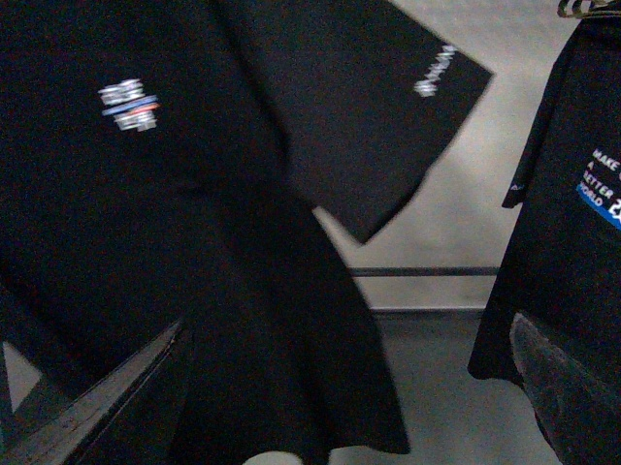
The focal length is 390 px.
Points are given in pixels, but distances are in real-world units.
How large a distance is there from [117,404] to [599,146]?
0.73 meters

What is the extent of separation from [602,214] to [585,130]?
0.456 ft

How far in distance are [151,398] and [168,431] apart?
0.01 metres

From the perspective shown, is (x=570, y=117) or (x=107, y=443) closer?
(x=107, y=443)

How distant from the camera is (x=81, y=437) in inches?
2.45

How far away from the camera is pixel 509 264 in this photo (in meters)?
0.79

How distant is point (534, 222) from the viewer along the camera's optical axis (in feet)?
2.37

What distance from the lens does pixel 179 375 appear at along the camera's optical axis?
0.09 meters

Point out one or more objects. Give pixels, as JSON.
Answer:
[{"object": "shirt", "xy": [175, 193]}]

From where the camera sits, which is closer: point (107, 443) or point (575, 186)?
point (107, 443)

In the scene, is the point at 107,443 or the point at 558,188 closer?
the point at 107,443

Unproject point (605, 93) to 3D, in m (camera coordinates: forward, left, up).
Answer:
(0.573, -0.442, 0.216)

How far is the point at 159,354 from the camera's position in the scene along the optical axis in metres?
0.08

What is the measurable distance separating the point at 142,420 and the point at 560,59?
0.78 metres

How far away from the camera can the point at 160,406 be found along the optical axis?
8.2 cm

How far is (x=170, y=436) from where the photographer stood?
3.47 inches

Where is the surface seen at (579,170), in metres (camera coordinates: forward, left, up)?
(0.633, -0.445, 0.110)

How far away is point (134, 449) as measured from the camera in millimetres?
73
